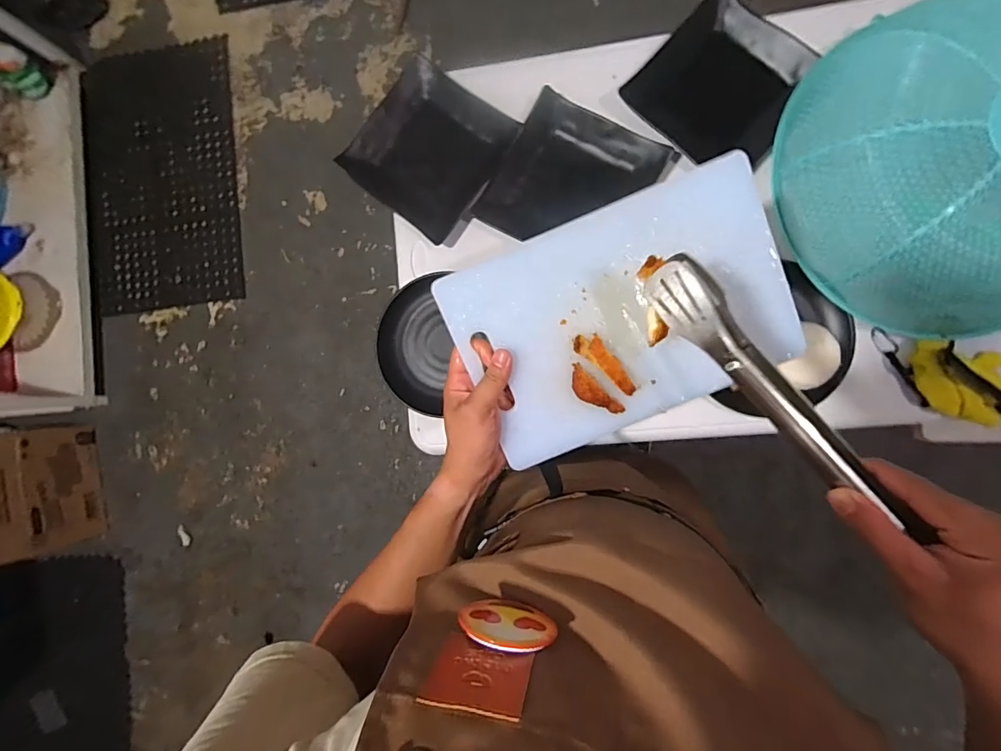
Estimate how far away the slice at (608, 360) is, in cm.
42.6
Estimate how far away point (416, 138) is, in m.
0.743
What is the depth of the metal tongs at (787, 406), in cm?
32.9
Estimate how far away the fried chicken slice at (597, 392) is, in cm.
43.3
